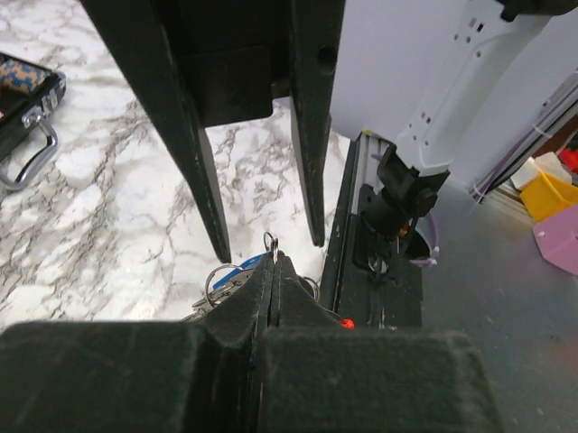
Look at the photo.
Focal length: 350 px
The camera sees the point at x=130, y=290 at a depth of 34.8 cm.
A string stretched from the point at x=510, y=154 to the point at x=528, y=274 would measure 24.6 cm.
Along the camera's viewing axis, the point at x=510, y=154 is 72.3 cm out.
Measured from the camera, the point at x=461, y=23 is 34.7 cm away.
A straight line from the point at x=461, y=23 to the point at x=25, y=403 would be 42.7 cm long.
In this image, the depth of the point at x=25, y=403 is roughly 2.9 cm.
The estimated depth of the point at x=528, y=274 from the camera is 66.6 cm.
Judging by eye, the point at x=311, y=63 is 13.1 cm from the camera.
